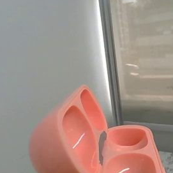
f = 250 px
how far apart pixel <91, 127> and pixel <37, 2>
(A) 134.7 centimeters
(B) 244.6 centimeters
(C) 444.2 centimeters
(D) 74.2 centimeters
D
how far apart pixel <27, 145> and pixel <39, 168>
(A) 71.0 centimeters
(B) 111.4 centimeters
A
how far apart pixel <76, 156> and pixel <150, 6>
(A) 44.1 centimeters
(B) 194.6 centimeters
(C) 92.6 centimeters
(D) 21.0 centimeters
C
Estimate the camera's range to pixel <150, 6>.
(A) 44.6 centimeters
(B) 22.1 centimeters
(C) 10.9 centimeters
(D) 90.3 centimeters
D
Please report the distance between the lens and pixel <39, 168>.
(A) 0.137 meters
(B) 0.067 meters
B
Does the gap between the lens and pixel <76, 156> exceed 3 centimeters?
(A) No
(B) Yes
B
